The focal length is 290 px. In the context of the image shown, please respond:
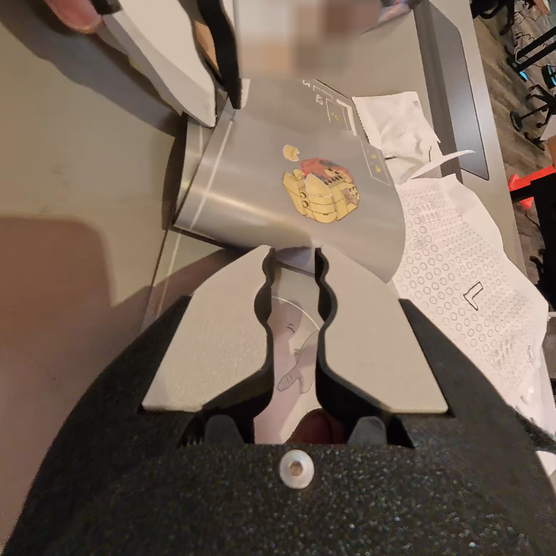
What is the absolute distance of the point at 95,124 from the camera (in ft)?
0.479

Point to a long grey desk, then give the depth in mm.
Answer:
(44, 134), 135 mm

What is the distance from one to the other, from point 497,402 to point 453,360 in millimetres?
13

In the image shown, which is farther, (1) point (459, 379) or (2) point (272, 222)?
(2) point (272, 222)

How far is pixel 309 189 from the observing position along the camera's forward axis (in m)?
0.157

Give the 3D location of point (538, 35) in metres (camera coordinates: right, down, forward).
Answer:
(3.705, -3.460, 3.765)

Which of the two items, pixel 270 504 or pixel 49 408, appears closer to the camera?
pixel 270 504

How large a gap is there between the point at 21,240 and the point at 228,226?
0.083 meters

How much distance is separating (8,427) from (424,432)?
0.470 feet

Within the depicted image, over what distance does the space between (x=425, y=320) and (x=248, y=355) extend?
53mm

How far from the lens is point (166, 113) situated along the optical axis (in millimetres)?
165

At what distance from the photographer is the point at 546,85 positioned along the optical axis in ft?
13.326

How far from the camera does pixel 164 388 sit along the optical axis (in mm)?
69

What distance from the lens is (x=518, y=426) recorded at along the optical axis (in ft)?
0.192

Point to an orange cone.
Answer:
(526, 183)

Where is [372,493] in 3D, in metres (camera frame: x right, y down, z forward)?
(0.016, 0.035, 0.047)

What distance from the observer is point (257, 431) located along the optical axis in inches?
6.25

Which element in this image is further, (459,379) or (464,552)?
(459,379)

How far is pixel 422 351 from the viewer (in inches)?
2.95
